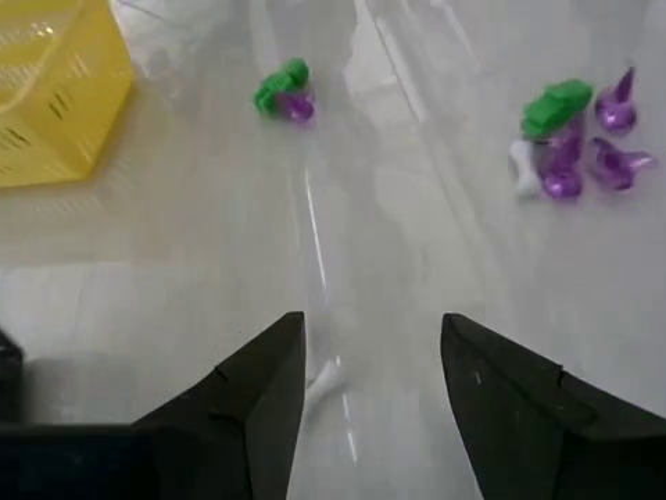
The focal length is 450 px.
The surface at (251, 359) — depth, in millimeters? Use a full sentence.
The surface at (251, 359) lies at roughly 79 mm from the camera.
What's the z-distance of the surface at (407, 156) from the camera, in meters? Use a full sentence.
The surface at (407, 156) lies at roughly 0.197 m from the camera.
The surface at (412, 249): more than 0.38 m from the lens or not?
No
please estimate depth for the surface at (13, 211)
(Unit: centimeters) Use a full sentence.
The distance from the camera to the surface at (13, 211) is 24.2 cm.
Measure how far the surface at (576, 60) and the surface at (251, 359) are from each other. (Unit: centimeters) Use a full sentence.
From the surface at (576, 60) to the surface at (251, 359) it is 20.6 cm.
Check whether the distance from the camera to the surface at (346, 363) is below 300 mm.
Yes
